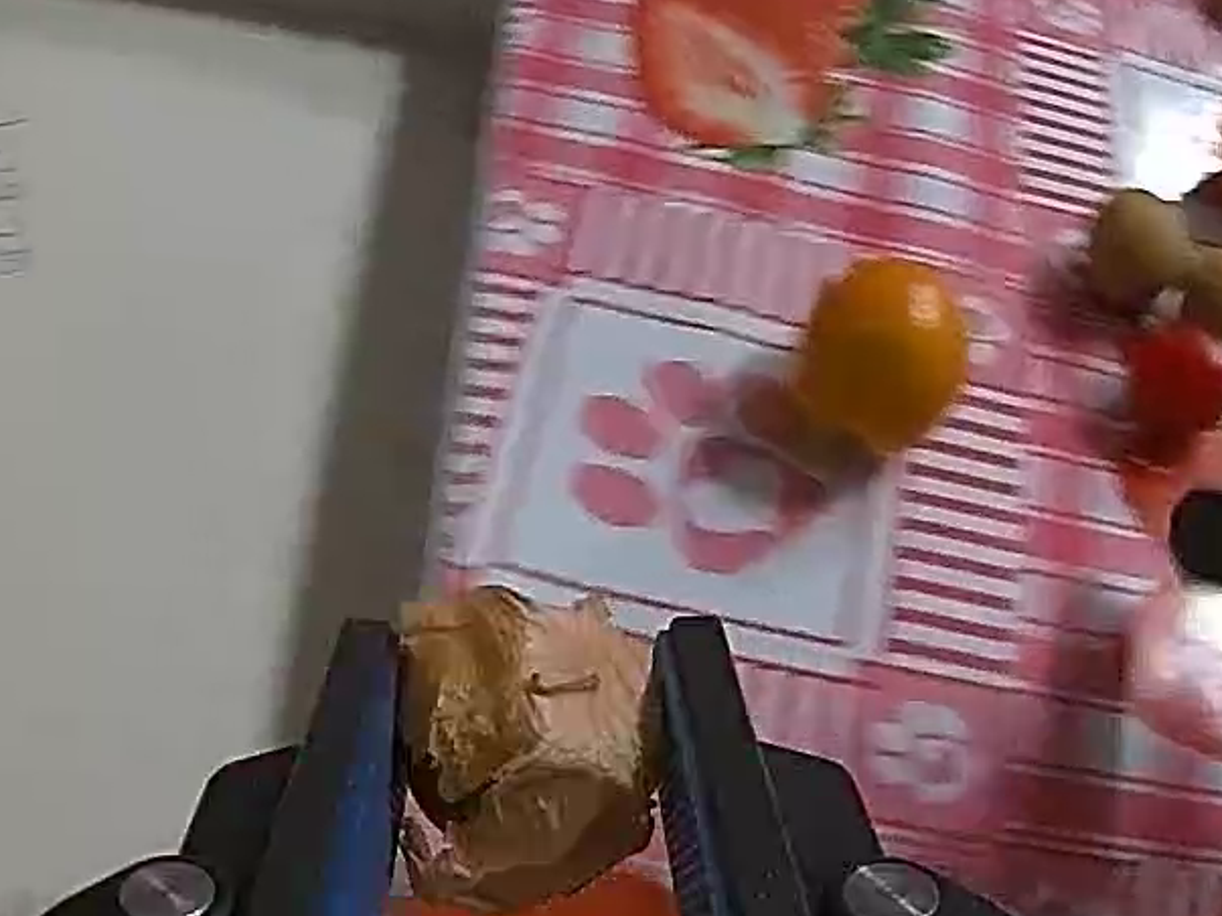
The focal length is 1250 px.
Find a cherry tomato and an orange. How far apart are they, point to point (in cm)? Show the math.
Cherry tomato: at (1188, 379), depth ≈ 22.7 cm
Orange: at (884, 351), depth ≈ 21.3 cm
Difference in the image plane ≈ 7.1 cm
Depth difference = 22.7 - 21.3 = 1.4 cm
Total distance = √(difference in the image plane² + depth difference²) = √(7.1² + 1.4²) = 7.2 cm
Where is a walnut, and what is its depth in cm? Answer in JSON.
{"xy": [523, 700], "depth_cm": 10.4}
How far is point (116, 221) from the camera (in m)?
0.237
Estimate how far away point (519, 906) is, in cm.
10.8
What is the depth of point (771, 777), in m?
0.096
